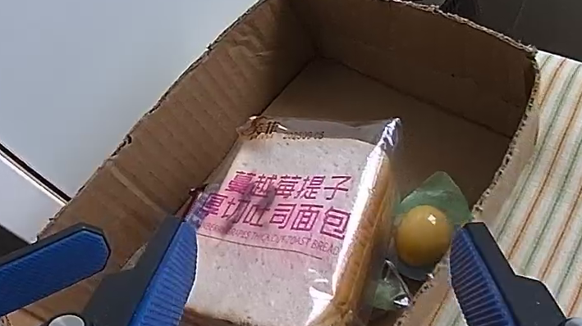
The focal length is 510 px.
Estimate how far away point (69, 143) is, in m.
0.313
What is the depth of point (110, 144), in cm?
34.1
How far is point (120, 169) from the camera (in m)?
0.259
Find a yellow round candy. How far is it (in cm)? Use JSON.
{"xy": [423, 235], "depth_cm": 21.2}
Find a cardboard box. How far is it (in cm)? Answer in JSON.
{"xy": [318, 51], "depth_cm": 32.7}
